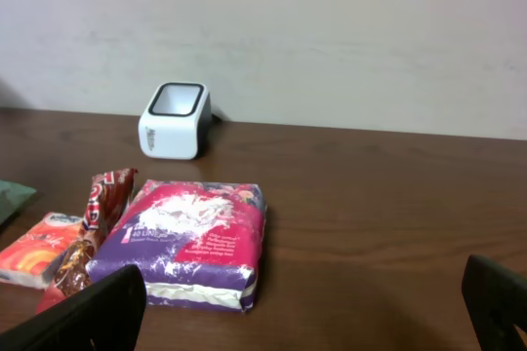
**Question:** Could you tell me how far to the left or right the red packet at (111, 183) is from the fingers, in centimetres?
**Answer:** That's 19.2 cm left.

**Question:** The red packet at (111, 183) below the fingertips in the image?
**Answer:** No.

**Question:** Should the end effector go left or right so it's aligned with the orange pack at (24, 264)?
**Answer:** The orange pack at (24, 264)? left.

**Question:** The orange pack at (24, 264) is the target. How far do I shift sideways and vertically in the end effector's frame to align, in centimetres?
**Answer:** Move 23.1 cm left and 10.9 cm down.

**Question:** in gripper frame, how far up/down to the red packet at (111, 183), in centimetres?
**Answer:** Move 7.2 cm down.

